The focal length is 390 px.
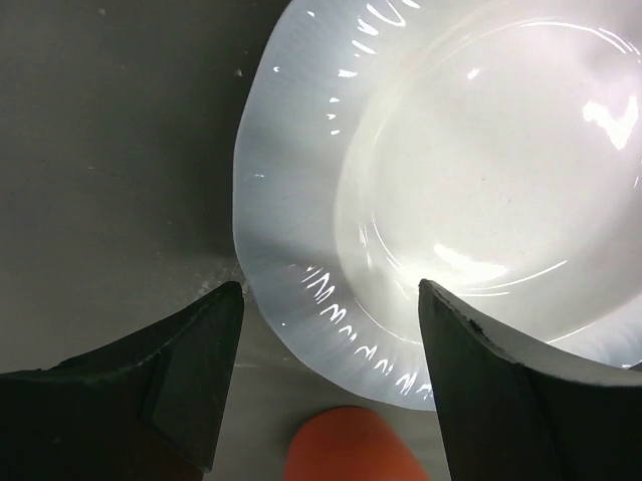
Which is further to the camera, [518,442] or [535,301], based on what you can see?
[535,301]

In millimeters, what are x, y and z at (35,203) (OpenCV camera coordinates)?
(-105, -14, 144)

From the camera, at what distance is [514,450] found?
2.80 inches

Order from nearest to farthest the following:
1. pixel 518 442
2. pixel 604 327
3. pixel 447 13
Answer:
pixel 518 442, pixel 447 13, pixel 604 327

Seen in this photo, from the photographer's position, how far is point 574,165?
0.166m

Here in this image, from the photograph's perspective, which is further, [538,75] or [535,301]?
[535,301]

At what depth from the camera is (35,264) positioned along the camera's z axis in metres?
0.152

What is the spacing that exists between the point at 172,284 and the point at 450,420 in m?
0.119

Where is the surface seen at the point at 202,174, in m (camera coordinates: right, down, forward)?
(-0.045, -0.025, 0.151)

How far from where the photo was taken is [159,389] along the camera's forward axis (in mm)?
79

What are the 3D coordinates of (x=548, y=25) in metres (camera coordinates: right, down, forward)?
(0.083, -0.079, 0.141)

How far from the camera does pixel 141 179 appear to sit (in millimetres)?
147

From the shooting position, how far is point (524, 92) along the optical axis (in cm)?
15.0

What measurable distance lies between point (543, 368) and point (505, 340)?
1.9 centimetres

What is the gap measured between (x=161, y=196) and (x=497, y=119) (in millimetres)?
134

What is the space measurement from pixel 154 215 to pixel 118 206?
0.043 feet

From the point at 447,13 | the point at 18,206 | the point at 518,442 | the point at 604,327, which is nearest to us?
the point at 518,442

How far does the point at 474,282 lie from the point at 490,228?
1.00 inches

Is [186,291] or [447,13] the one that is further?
[186,291]

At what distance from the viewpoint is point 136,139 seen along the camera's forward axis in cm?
14.2

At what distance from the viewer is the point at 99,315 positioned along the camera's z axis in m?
0.165

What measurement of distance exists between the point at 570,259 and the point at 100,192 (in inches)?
7.93

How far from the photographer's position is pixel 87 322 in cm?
16.6
